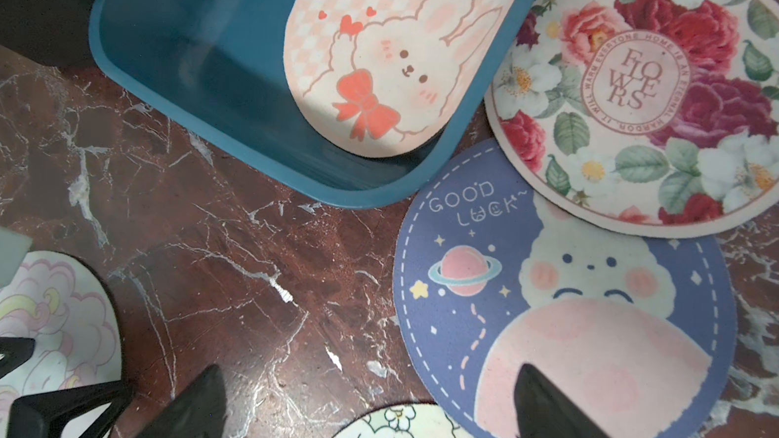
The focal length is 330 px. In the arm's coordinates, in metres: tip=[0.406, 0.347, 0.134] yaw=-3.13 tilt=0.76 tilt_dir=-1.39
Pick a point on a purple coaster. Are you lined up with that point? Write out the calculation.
Purple coaster: at (521, 286)
Going straight down, the gripper lands at: (398, 335)
Gap right in the picture ≈ 0.073 m
Gap up in the picture ≈ 0.027 m
Picture right, in the arm's axes = (cos(yaw), sin(yaw)) = (cos(-3.13), sin(-3.13)) = (-1.000, -0.012)
Picture up, in the arm's axes = (-sin(yaw), cos(yaw)) = (0.012, -1.000)
Move = gap right × picture right + gap up × picture up = 0.073 × (-1.000, -0.012) + 0.027 × (0.012, -1.000) = (-0.073, -0.028) m
Goal = tip + move = (0.406, 0.347) + (-0.073, -0.028) = (0.333, 0.319) m
Length of the move = √((-0.073)² + (-0.028)²) = 0.078 m
Lined up (within 0.02 m)? 0.078 ≥ 0.02, so no
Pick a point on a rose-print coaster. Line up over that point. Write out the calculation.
Rose-print coaster: at (657, 100)
Going straight down, the gripper lands at: (398, 335)
Gap right in the picture ≈ 0.160 m
Gap up in the picture ≈ 0.128 m
Picture right, in the arm's axes = (cos(yaw), sin(yaw)) = (cos(-3.13), sin(-3.13)) = (-1.000, -0.012)
Picture up, in the arm's axes = (-sin(yaw), cos(yaw)) = (0.012, -1.000)
Move = gap right × picture right + gap up × picture up = 0.160 × (-1.000, -0.012) + 0.128 × (0.012, -1.000) = (-0.158, -0.130) m
Goal = tip + move = (0.406, 0.347) + (-0.158, -0.130) = (0.248, 0.217) m
Length of the move = √((-0.158)² + (-0.130)²) = 0.205 m
Lined up before moving (within 0.02 m)? 0.205 ≥ 0.02, so no
